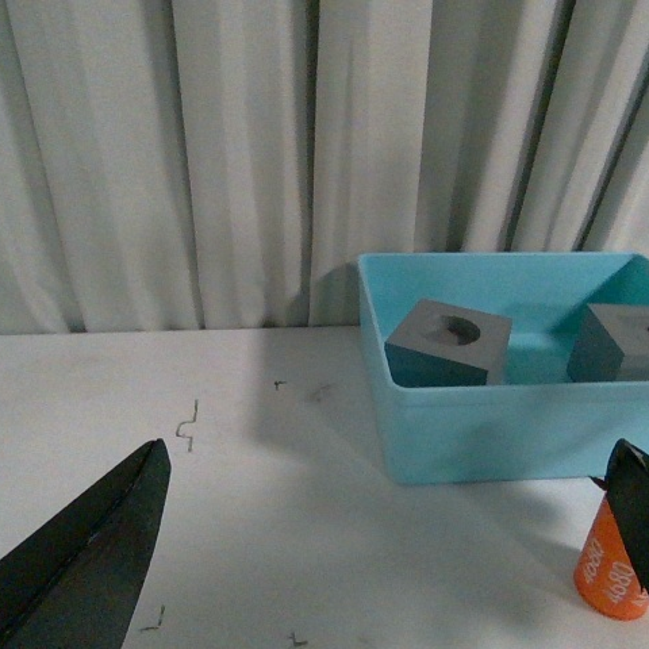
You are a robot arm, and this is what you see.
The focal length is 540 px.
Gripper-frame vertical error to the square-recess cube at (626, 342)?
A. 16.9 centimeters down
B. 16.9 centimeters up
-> A
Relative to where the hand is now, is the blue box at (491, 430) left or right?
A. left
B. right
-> B
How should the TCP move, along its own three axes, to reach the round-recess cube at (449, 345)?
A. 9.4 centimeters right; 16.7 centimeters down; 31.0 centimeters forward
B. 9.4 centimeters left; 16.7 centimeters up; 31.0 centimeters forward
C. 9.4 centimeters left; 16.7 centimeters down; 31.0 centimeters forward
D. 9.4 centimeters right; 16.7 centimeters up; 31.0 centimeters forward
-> A
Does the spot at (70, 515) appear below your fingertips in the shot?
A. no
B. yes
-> B
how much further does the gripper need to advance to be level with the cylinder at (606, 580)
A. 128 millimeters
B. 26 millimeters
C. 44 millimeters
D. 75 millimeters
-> A
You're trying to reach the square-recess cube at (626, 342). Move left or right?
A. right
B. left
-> A
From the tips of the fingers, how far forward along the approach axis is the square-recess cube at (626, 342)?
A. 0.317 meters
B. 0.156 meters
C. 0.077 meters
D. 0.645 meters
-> A
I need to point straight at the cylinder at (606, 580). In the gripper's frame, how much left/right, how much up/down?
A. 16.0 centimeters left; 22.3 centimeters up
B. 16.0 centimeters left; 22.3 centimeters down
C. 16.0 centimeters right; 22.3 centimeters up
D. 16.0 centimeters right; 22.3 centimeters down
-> D
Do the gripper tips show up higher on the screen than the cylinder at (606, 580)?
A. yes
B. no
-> A
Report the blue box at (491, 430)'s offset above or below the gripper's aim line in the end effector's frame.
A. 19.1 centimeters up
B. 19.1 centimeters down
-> B
